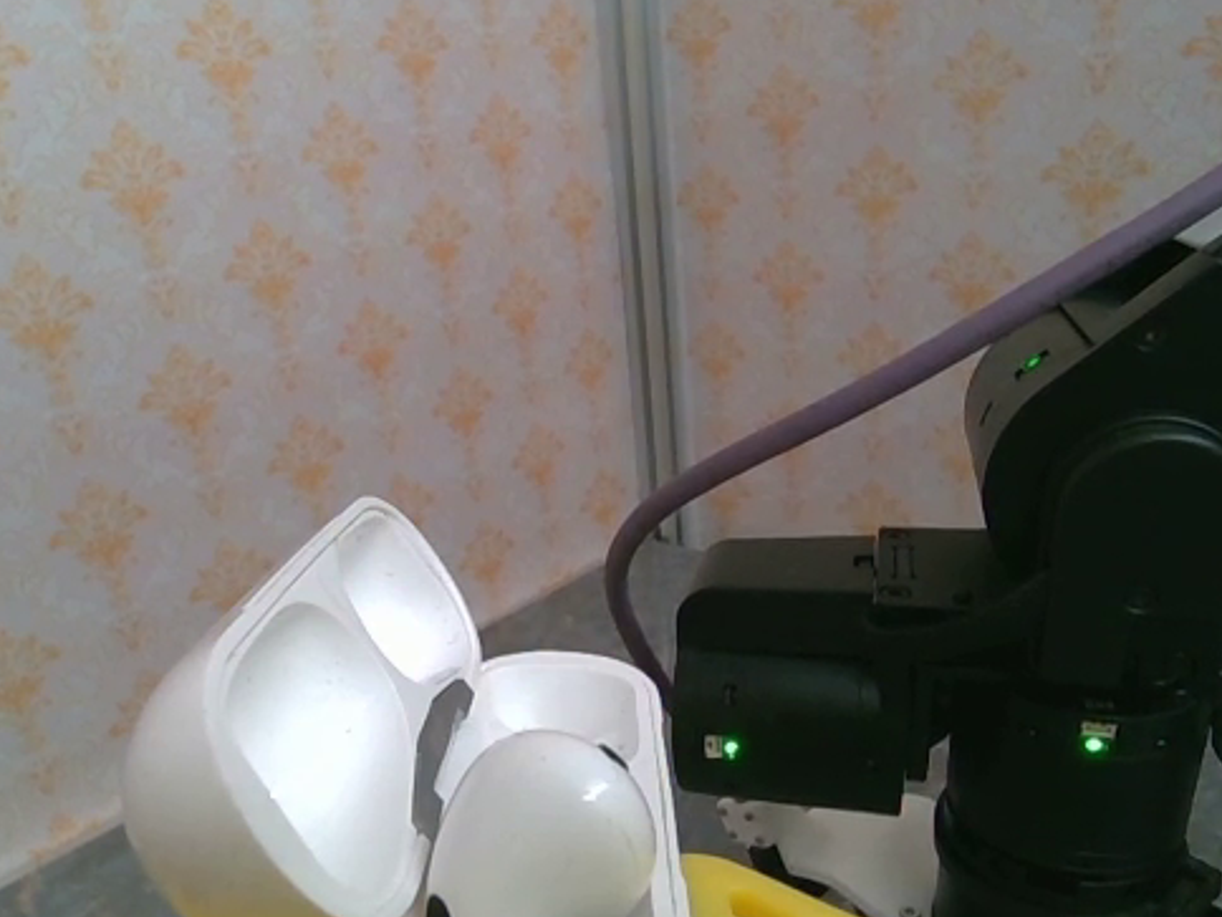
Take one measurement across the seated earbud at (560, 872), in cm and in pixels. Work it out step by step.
Actual size ≈ 1.6 cm
Opposite edges: (438, 842), (643, 893)
Size in the image = √((643 − 438)² + (893 − 842)²) = 211 px
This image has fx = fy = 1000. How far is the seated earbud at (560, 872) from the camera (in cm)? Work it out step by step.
Distance from the camera = focal length × actual size ÷ size in the image = 1000 × 1.6 ÷ 211 = 7.6 cm
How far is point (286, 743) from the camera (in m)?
0.071
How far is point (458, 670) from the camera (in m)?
0.097
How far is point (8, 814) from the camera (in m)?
0.564
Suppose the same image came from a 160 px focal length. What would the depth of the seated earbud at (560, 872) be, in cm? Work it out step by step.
Distance from the camera = focal length × actual size ÷ size in the image = 160 × 1.6 ÷ 211 = 1.2 cm
